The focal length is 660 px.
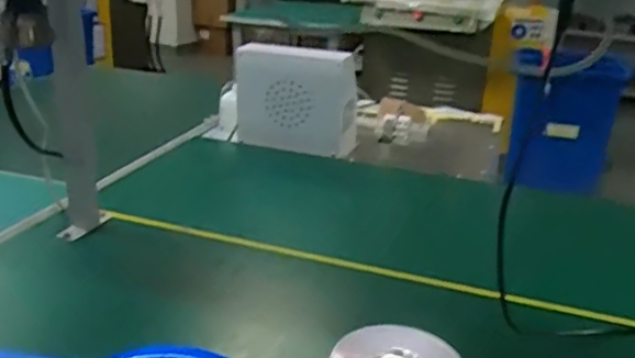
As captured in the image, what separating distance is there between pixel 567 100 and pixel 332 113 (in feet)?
5.273

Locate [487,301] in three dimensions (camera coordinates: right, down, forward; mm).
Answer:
(205, 148, 794)

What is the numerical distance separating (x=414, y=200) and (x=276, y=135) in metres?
0.312

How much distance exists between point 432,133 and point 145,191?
2.182ft

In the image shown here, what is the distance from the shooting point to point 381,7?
9.463 ft

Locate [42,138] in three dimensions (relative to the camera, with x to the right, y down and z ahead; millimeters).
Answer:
(-416, -61, 991)

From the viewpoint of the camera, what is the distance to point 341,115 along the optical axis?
1.291 metres

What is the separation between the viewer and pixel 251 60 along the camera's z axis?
130.6cm

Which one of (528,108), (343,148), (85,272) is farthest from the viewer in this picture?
(528,108)

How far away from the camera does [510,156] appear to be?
105.37 inches

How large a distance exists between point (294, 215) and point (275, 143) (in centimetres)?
16.9

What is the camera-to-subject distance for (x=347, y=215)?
1315mm

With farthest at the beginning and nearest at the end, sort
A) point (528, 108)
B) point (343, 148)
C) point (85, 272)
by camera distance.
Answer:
point (528, 108)
point (343, 148)
point (85, 272)

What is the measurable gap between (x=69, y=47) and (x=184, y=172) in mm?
347

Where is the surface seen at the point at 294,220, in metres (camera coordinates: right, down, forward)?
(-0.044, 0.080, 1.275)

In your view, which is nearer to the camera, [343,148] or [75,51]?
[75,51]

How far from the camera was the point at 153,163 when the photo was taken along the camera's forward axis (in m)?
1.240

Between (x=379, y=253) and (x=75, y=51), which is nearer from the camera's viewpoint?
(x=75, y=51)

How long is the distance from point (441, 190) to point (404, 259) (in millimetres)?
159

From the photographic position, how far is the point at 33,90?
958 mm

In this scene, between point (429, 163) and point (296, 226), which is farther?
point (429, 163)

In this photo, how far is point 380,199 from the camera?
131.4 cm

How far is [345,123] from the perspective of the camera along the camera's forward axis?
1320 millimetres
